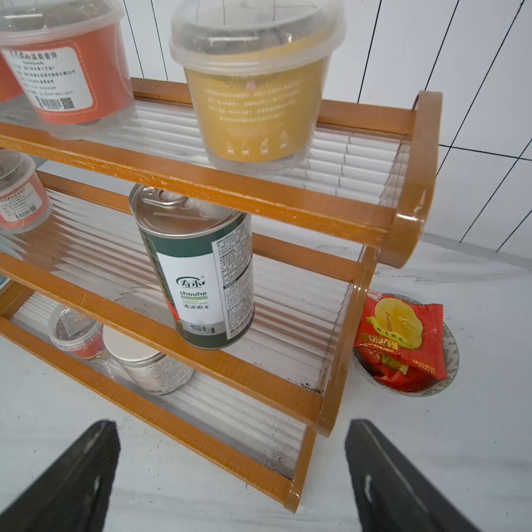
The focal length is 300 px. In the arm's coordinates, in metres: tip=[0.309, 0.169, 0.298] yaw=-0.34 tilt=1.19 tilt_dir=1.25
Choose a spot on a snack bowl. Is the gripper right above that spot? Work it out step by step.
Snack bowl: pixel (450, 364)
Where the gripper would land: (251, 514)
Gap right in the picture ≈ 0.226 m
Gap up in the picture ≈ 0.119 m
Picture right, in the arm's axes = (cos(yaw), sin(yaw)) = (cos(-0.34), sin(-0.34)) = (0.943, -0.333)
Picture up, in the arm's axes = (-sin(yaw), cos(yaw)) = (0.333, 0.943)
Move = gap right × picture right + gap up × picture up = 0.226 × (0.943, -0.333) + 0.119 × (0.333, 0.943) = (0.253, 0.037) m
Goal = tip + move = (0.309, 0.169) + (0.253, 0.037) = (0.562, 0.206) m
Distance to move = √(0.253² + 0.037²) = 0.256 m
Lined up (within 0.02 m)? 0.256 ≥ 0.02, so no
